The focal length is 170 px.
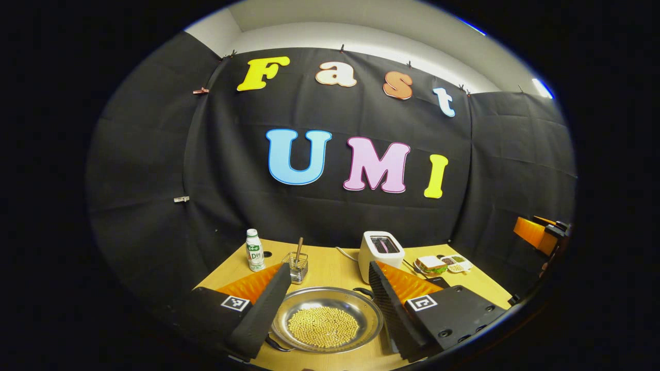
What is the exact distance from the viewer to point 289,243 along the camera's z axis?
2.609 ft

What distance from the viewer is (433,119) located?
0.823 m

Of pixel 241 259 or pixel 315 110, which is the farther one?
pixel 315 110

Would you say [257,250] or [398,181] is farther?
[398,181]

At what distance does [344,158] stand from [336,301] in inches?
28.17

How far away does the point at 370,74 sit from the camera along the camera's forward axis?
2.532ft

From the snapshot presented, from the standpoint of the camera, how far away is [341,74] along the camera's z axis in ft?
2.448

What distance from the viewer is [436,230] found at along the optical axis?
2.961ft

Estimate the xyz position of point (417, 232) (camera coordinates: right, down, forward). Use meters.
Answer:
(0.547, 0.306, 0.895)

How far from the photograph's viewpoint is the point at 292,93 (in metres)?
0.748

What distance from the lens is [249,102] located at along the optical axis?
2.410ft

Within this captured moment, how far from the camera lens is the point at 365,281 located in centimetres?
50.9

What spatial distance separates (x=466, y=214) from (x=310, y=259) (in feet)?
3.525

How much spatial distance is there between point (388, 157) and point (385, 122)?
0.230 meters

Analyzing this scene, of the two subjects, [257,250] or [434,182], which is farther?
[434,182]

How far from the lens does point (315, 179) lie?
82.3 centimetres

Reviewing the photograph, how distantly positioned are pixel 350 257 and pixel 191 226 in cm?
93.5

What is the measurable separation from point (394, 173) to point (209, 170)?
3.445 feet

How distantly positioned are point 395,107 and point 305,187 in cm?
74.1

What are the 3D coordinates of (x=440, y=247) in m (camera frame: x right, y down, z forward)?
(0.640, 0.384, 0.740)

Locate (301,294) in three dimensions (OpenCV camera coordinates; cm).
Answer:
(-8.0, 34.1, 37.3)
